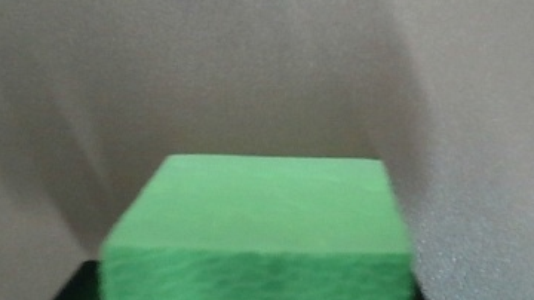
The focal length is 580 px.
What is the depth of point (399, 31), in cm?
16.0
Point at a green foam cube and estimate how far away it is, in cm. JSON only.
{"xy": [257, 281], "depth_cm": 10.7}
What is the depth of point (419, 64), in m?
0.16
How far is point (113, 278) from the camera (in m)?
0.11
